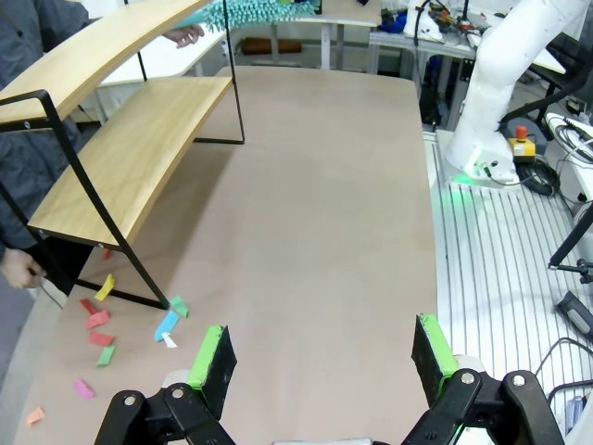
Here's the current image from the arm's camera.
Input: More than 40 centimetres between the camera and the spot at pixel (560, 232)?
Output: Yes.
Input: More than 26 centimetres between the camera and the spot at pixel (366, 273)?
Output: Yes.
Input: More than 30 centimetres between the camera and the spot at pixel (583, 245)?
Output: Yes.
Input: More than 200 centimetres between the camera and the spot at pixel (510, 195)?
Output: No.
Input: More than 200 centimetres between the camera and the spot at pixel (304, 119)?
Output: No.
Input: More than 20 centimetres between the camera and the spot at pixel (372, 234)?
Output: Yes.
